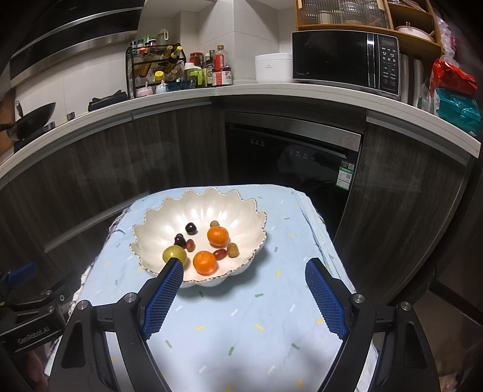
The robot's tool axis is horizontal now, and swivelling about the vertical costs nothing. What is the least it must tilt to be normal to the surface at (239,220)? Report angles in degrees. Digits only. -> 45
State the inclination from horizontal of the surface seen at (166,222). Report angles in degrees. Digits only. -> 47
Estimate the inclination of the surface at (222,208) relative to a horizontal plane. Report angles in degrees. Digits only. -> 45
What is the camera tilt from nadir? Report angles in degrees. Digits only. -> 59
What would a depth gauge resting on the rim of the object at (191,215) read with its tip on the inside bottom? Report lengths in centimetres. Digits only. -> 6
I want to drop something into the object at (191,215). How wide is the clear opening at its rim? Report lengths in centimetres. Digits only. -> 27
